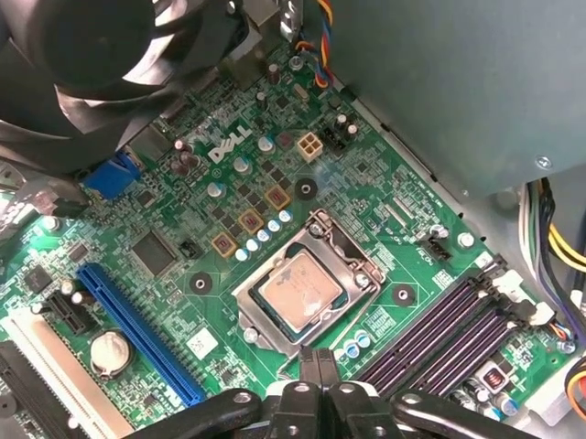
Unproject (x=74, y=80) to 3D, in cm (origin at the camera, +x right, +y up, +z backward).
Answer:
(-6.3, 4.2, -10.3)

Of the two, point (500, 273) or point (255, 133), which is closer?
point (500, 273)

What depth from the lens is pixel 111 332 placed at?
0.598ft

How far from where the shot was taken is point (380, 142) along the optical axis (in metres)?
0.19

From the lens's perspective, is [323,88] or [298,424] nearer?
[298,424]

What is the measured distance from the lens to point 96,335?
186 mm

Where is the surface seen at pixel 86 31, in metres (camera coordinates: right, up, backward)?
(-0.055, 0.051, -0.095)

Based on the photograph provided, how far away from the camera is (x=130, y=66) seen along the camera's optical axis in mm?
114

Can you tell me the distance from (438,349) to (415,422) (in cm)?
9.3

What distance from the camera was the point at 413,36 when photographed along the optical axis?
13.1 centimetres

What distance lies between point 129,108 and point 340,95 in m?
0.11

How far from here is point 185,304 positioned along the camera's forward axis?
0.620 ft

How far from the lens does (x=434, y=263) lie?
0.614 feet

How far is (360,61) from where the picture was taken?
175 millimetres

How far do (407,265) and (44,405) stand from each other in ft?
0.64

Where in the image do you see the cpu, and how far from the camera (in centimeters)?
(298,291), 18.2 centimeters

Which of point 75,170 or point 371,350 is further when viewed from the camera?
point 371,350

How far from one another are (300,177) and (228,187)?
3.9 cm
